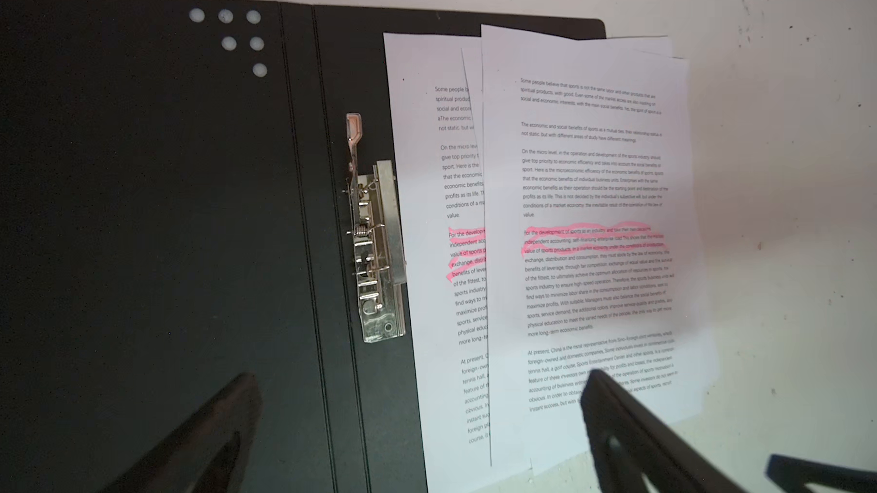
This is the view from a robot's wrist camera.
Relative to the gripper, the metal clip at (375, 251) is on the left.
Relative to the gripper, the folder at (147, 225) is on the left.
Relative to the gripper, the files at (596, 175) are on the right.
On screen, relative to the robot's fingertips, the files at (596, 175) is higher.
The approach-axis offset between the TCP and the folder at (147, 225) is 9.6 centimeters.
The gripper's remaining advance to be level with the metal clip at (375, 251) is 11.7 centimeters.
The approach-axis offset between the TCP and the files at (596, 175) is 18.8 centimeters.
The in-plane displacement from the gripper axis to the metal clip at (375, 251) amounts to 2.3 centimeters to the left and 3.0 centimeters down.
